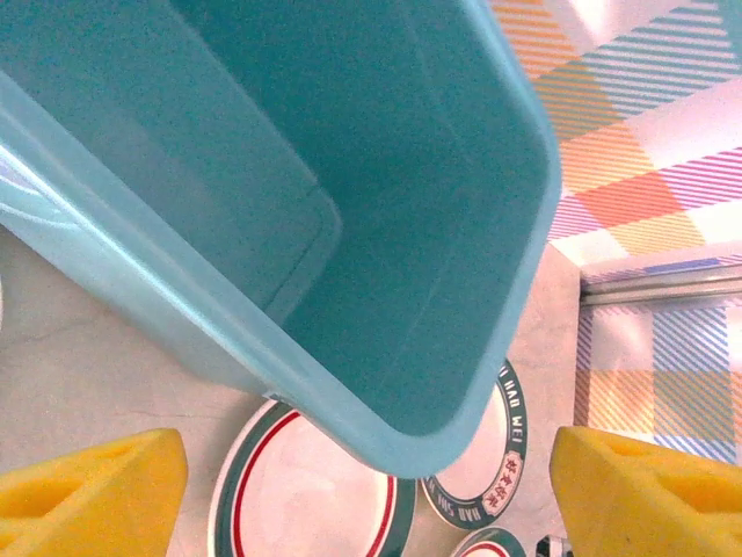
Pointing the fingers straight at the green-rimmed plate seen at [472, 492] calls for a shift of 10.7 centimeters to the right and 31.5 centimeters down.
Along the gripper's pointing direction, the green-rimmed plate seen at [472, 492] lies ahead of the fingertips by 24.4 centimeters.
